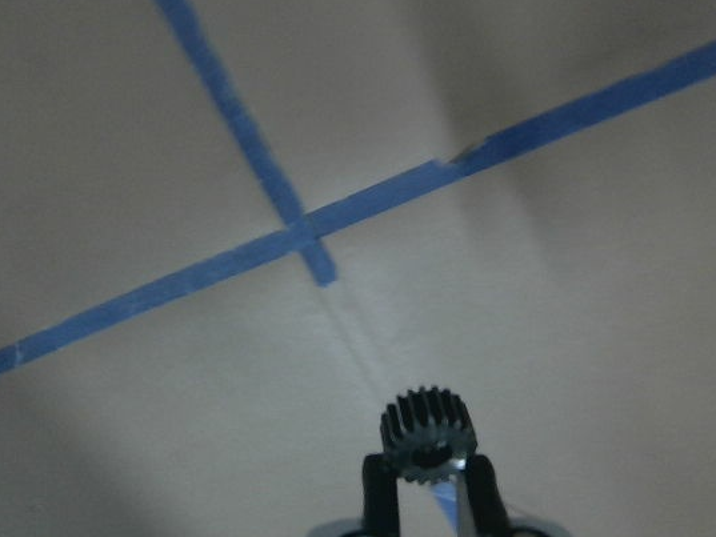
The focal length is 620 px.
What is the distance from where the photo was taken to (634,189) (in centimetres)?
19.9

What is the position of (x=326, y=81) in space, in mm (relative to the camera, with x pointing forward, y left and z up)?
(199, 10, 60)

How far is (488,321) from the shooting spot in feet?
0.746

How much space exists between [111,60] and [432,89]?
4.16 inches

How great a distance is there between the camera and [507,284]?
8.66 inches

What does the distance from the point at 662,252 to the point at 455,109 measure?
8.6 centimetres

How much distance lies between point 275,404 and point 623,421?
0.456ft

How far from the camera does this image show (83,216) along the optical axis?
23.2 cm

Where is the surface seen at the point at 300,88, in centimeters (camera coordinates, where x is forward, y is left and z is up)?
(20.1, 1.8, 5.8)

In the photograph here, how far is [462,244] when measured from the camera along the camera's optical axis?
216mm

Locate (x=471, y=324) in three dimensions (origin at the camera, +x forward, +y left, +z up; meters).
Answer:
(0.229, -0.042, -0.021)

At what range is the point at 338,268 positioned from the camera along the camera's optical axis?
0.743 feet

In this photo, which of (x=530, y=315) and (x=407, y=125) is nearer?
(x=407, y=125)

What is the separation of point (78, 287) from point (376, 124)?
0.135m

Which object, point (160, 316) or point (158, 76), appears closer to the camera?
point (158, 76)

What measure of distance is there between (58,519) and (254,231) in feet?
0.632

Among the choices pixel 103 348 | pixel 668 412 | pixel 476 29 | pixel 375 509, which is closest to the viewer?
pixel 375 509

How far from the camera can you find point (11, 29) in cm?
20.7

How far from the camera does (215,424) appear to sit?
0.267 metres

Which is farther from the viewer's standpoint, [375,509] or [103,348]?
[103,348]

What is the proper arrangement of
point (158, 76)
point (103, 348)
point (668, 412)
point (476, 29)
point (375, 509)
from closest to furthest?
point (375, 509) → point (476, 29) → point (158, 76) → point (668, 412) → point (103, 348)

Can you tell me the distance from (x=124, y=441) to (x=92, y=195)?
0.378 feet

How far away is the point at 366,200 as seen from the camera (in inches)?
8.42
